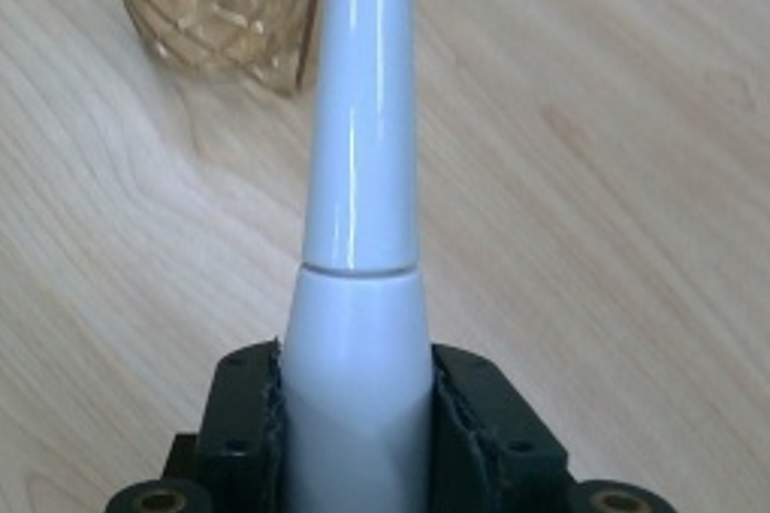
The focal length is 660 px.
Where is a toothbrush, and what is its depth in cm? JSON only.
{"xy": [354, 348], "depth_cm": 8.8}
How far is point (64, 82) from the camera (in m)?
0.246
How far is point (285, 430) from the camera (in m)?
0.095
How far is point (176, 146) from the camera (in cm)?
24.0
